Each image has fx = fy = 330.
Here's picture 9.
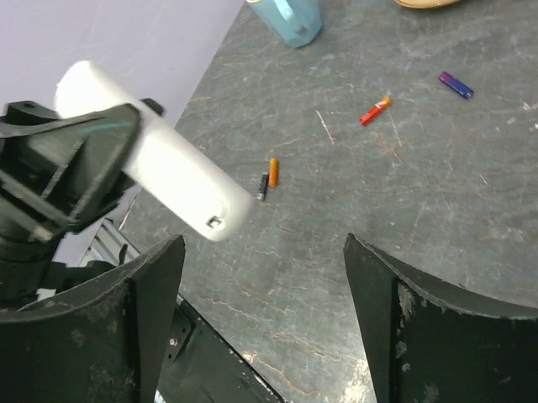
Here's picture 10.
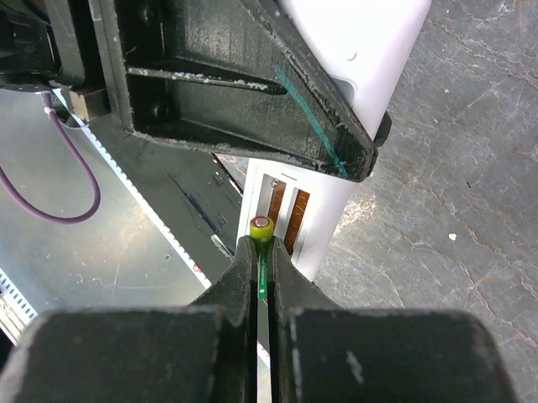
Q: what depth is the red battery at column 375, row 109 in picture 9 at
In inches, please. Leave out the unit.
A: 16
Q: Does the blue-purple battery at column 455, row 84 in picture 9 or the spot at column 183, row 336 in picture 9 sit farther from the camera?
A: spot at column 183, row 336 in picture 9
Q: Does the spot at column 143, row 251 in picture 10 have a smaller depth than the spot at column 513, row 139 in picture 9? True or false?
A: false
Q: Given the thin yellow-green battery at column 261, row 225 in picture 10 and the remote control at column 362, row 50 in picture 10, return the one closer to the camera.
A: remote control
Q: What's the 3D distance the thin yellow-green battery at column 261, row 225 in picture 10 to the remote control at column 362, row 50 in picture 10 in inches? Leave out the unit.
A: 3
